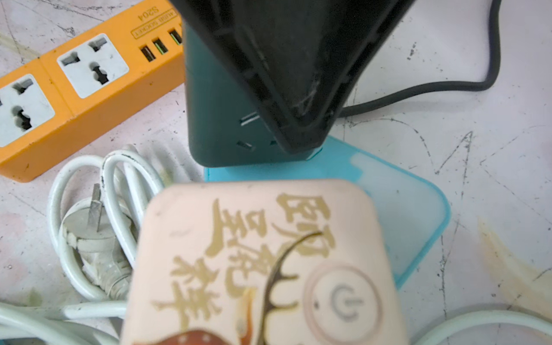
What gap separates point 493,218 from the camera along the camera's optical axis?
0.738 ft

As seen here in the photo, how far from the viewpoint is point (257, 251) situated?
6.2 centimetres

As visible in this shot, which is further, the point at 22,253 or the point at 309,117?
the point at 22,253

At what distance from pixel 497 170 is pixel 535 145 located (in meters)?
0.044

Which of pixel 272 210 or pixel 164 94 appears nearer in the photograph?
pixel 272 210

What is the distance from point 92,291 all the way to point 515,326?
268 mm

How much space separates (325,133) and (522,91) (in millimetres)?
248

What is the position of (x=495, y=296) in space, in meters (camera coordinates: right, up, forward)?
(0.148, -0.078, 0.211)

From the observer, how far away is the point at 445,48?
10.10 inches

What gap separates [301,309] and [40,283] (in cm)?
18.8

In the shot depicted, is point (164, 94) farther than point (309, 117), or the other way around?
point (164, 94)

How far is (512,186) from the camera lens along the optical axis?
0.234 meters

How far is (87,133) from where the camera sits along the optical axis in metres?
0.181

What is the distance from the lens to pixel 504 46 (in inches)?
10.52

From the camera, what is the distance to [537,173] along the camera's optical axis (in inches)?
9.44

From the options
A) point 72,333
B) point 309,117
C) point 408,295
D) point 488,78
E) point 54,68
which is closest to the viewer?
point 309,117

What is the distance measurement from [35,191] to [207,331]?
19.1 cm

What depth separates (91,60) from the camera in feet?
0.567

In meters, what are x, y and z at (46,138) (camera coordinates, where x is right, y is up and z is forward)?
(-0.136, 0.019, 0.161)

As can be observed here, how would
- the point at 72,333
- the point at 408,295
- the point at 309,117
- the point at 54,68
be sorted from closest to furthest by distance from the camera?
the point at 309,117 → the point at 72,333 → the point at 54,68 → the point at 408,295

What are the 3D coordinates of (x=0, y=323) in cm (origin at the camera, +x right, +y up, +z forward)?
(-12.8, -6.5, 12.9)

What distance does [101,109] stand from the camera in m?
0.174

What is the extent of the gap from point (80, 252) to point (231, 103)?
129 mm
